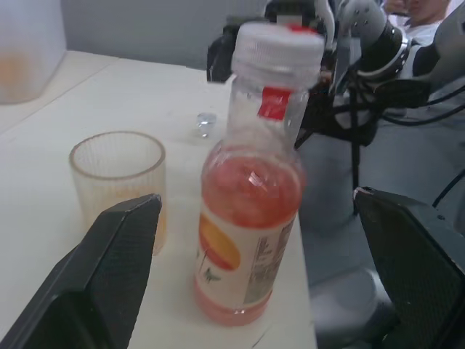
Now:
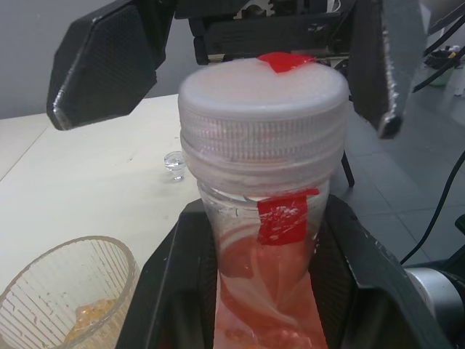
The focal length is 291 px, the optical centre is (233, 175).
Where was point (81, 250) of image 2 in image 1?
[130, 142]
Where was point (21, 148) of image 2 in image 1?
[84, 76]
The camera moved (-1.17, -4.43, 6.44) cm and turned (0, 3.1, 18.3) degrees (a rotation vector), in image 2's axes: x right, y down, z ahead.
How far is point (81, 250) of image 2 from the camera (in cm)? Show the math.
Match in image 1: (130, 142)
Lens distortion: small
Corrected for the turn = (130, 142) rotated by (0, -3.1, -18.3) degrees = (107, 179)
Parallax in y = 179 - 250 = -71 px
Pixels from centre = 179 - 175 = 4 px
Depth = (focal length × move down - pixels from centre × move ahead) / parallax = (291 × (-4.43) - 4 × 6.44) / (-71) = (-1289.13 - 25.76) / (-71) = -1314.89 / (-71) = 18.5 cm
